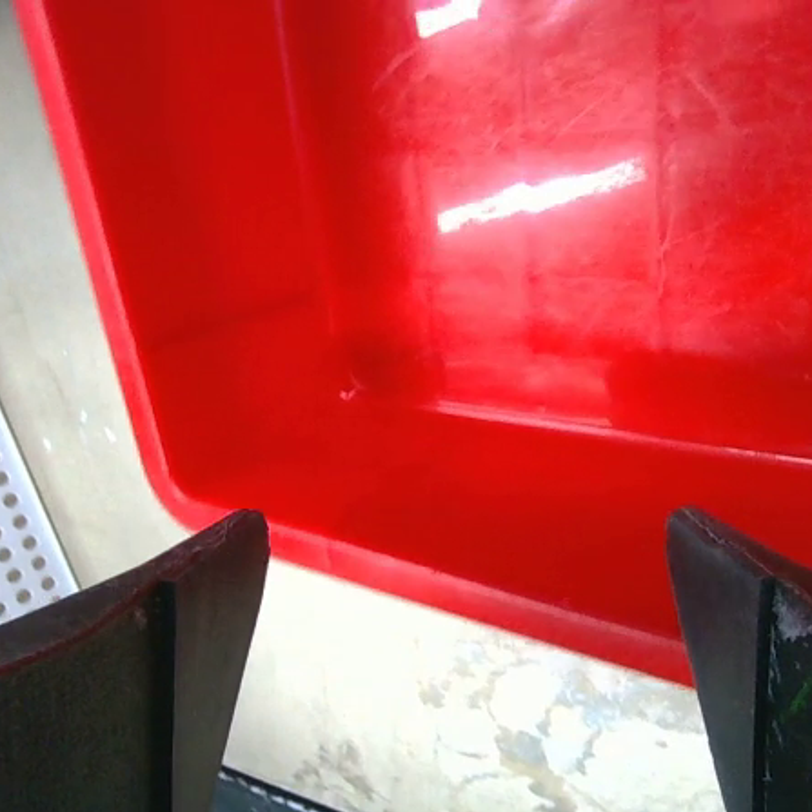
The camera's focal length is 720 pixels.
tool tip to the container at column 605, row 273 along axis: 0.079 m
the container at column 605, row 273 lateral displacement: right: 0.038 m
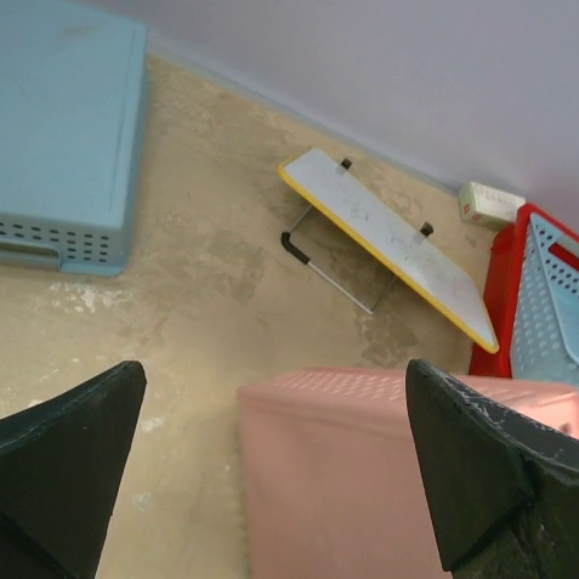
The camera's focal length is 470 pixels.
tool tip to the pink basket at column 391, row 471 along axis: 0.027 m
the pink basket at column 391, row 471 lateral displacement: right: 0.063 m
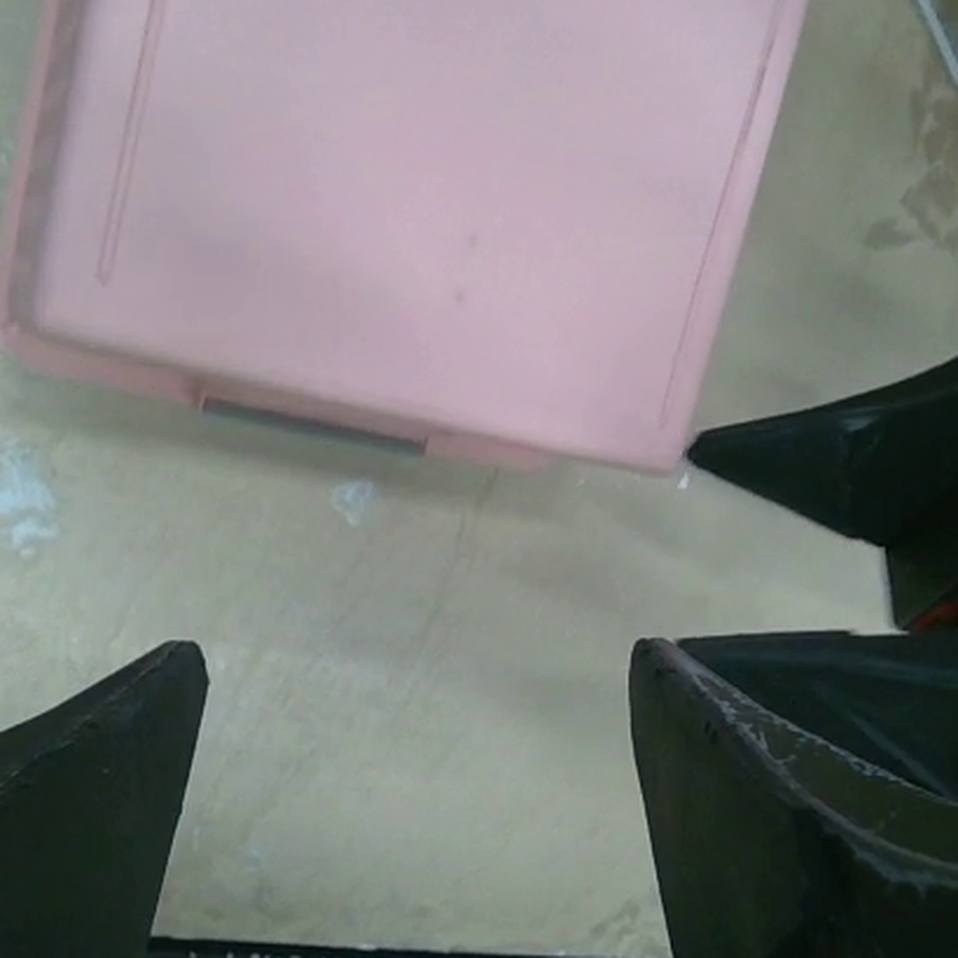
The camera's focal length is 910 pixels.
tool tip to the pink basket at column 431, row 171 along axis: 0.134 m
